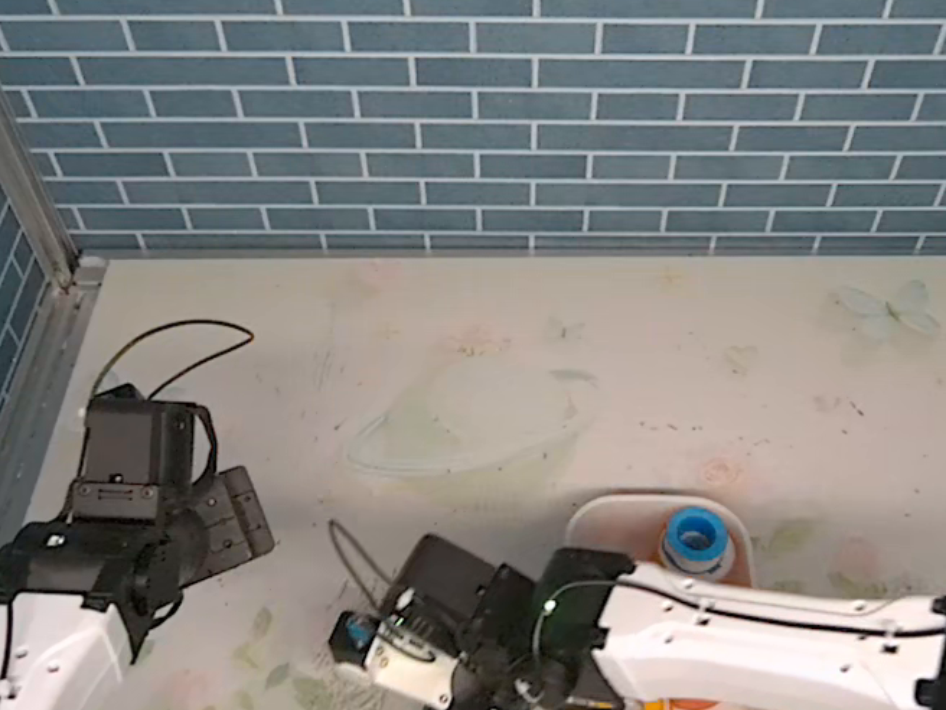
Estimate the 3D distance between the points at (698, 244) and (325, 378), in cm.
47.1
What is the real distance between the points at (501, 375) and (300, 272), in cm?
27.5
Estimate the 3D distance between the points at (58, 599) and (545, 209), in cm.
79.4
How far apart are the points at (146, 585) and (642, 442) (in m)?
0.601
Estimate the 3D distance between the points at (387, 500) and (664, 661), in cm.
53.2
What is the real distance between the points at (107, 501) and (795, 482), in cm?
67.3
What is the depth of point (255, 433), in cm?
108.4
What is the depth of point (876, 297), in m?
1.212
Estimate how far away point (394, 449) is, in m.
1.075
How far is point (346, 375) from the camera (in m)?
1.126
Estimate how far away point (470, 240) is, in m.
1.264
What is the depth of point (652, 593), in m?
0.578
